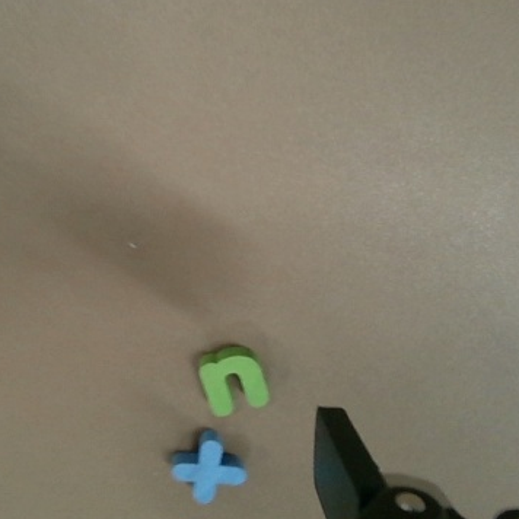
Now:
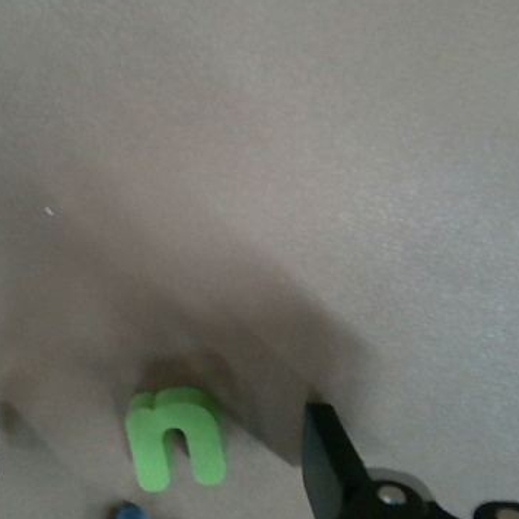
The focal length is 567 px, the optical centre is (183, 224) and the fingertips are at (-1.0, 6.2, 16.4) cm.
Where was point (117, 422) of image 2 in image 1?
[193, 372]
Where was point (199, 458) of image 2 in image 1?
[250, 390]
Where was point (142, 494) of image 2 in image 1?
[216, 420]
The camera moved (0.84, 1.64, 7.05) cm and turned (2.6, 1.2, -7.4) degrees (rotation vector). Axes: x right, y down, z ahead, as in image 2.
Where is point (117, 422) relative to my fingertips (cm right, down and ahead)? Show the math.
Same point in image 1: (193, 372)
Lens distortion: small
Corrected for the turn = (193, 372) rotated by (-2.6, -1.2, 7.4) degrees = (160, 399)
Disparity in x = 160 - 117 = 43 px
Pixels from centre = 160 - 183 = -23 px
Depth = (focal length * move right - pixels from centre * move ahead) / disparity = (567 * 0.84 - (-23) * 7.05) / 43 = (476.28 - (-162.15)) / 43 = 638.43 / 43 = 14.8 cm
Right of the camera = (x - centre x) * depth / focal length = (117 - 183) * 14.8 / 567 = -1.7 cm
Down from the camera = (y - centre y) * depth / focal length = (422 - 224) * 14.8 / 567 = 5.2 cm
From the fingertips = (right, down, depth) - fingertips = (-1.7, 5.2, 14.8) - (-1.0, 6.2, 16.4) = (-0.7, -1.0, -1.6) cm
If I closed now, would that point be between the fingertips? maybe
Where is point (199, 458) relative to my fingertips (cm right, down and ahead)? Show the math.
Same point in image 1: (250, 390)
Lens distortion: small
Corrected for the turn = (250, 390) rotated by (-2.6, -1.2, 7.4) degrees = (215, 425)
Disparity in y = 425 - 458 = -33 px
Pixels from centre = 425 - 224 = 201 px
Depth = (focal length * move down - pixels from centre * move ahead) / disparity = (567 * 1.64 - 201 * 7.05) / (-33) = (929.88 - 1417.05) / (-33) = -487.17 / (-33) = 14.8 cm
Right of the camera = (x - centre x) * depth / focal length = (199 - 183) * 14.8 / 567 = 0.4 cm
Down from the camera = (y - centre y) * depth / focal length = (458 - 224) * 14.8 / 567 = 6.1 cm
From the fingertips = (right, down, depth) - fingertips = (0.4, 6.1, 14.8) - (-1.0, 6.2, 16.4) = (1.4, -0.1, -1.6) cm
If I closed now, would that point be between the fingertips? yes
